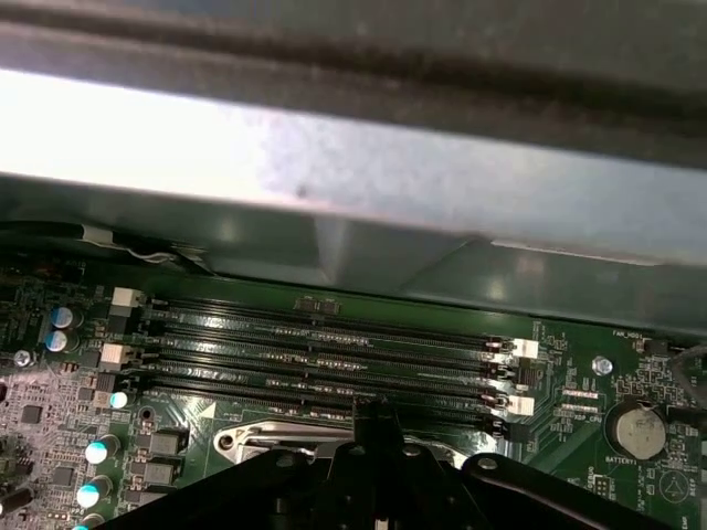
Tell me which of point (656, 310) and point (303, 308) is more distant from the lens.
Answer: Point (303, 308) lies farther out.
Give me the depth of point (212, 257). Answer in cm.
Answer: About 16.6 centimetres from the camera.
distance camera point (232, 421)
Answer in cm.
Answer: About 17.1 centimetres.
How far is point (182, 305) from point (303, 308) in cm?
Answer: Roughly 4.8 centimetres.
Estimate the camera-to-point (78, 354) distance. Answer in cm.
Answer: 17.2 centimetres from the camera.
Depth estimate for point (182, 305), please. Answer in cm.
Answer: Approximately 17.5 centimetres.
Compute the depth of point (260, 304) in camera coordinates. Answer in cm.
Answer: Maybe 17.7 centimetres.
